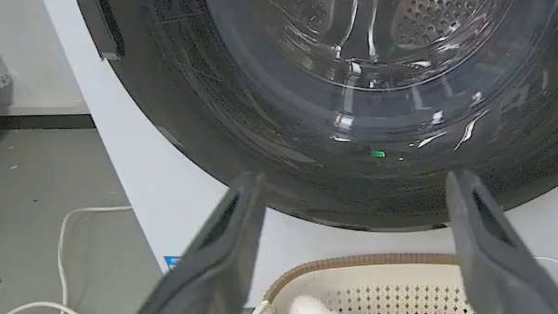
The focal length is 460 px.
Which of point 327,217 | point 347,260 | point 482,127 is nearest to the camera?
point 482,127

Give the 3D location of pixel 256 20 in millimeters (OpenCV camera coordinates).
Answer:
(-21, -130, 448)

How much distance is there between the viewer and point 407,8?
1.397 ft

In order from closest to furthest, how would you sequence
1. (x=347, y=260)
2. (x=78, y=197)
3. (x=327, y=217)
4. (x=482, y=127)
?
(x=482, y=127) < (x=327, y=217) < (x=347, y=260) < (x=78, y=197)

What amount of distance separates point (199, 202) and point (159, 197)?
4.8 cm

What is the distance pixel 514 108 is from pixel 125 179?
1.421ft

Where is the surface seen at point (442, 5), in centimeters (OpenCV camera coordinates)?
(15.4, -14.5, 41.5)

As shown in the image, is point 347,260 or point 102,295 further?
point 102,295

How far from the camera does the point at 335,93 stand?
1.577ft

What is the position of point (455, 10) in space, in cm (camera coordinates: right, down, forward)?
(16.7, -14.0, 41.4)

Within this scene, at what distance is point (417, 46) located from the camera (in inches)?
17.37

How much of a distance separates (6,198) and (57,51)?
0.354m

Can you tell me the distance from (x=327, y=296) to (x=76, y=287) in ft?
1.569

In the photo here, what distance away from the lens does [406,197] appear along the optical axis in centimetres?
44.3

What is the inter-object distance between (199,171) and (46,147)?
0.878m

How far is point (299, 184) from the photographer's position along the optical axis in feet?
1.537

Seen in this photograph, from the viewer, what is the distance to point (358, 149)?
455 mm

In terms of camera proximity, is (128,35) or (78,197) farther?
(78,197)

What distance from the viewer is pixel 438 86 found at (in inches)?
17.47

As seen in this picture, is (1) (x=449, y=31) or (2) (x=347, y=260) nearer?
(1) (x=449, y=31)

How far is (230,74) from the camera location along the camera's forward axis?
0.457m

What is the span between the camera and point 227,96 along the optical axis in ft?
1.496

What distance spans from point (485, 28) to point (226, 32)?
0.814 feet
